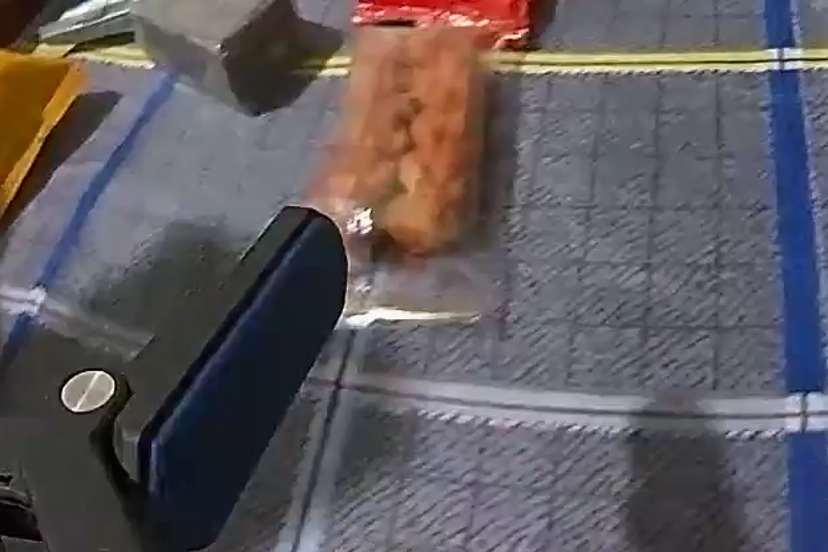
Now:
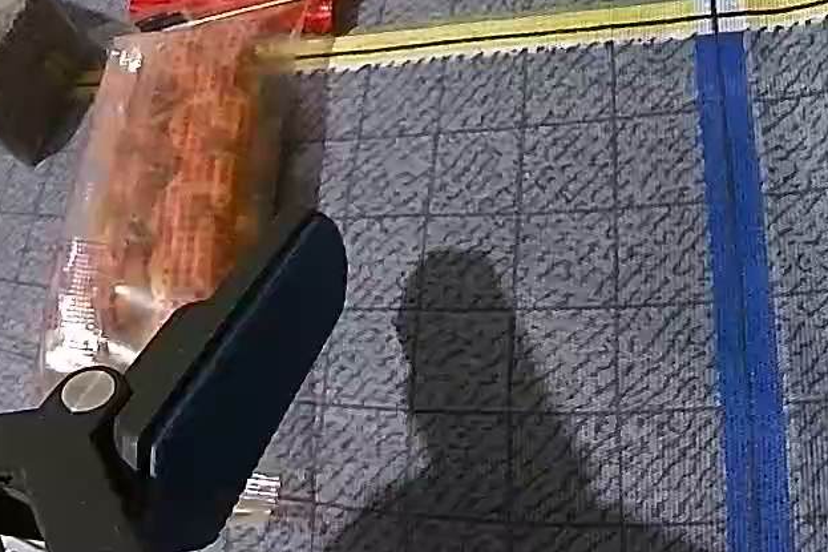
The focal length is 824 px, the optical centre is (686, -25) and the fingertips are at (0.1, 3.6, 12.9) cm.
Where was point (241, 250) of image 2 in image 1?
[467, 163]
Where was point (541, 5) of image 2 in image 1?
[670, 46]
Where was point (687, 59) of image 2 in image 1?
[764, 81]
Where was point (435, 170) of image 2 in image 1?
[599, 132]
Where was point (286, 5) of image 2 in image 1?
[494, 27]
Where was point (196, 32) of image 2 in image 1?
[430, 33]
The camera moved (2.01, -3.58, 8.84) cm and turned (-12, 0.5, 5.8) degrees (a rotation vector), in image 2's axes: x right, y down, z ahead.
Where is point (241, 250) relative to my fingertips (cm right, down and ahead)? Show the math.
In image 1: (467, 163)
Lens distortion: too large to triangulate
Estimated depth: about 11.7 cm
Right of the camera: about -7.4 cm
Down from the camera: about 4.6 cm
From the fingertips = (right, down, depth) - fingertips = (-7.4, 4.6, 11.7) - (0.1, 3.6, 12.9) = (-7.5, 1.0, -1.2) cm
Is that point where the fingertips would close? no
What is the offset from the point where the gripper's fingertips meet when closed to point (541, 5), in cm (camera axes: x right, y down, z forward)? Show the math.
In image 1: (670, 46)
Lens distortion: small
With the camera's turn undone = (670, 46) rotated by (12, -0.5, -5.8) degrees = (661, -125)
Shift in y = -125 - 5 = -130 px
Pixels from centre = -125 - (-25) = -100 px
Depth = (focal length * move down - pixels from centre * move ahead) / shift = (824 * (-3.58) - (-100) * 8.84) / (-130) = (-2949.92 - (-884)) / (-130) = -2065.92 / (-130) = 15.9 cm
Right of the camera = (x - centre x) * depth / focal length = (541 - 686) * 15.9 / 824 = -2.8 cm
Down from the camera = (y - centre y) * depth / focal length = (5 - (-25)) * 15.9 / 824 = 0.6 cm
From the fingertips = (right, down, depth) - fingertips = (-2.8, 0.6, 15.9) - (0.1, 3.6, 12.9) = (-2.9, -3.0, 3.0) cm
Is that point where the fingertips would close? no
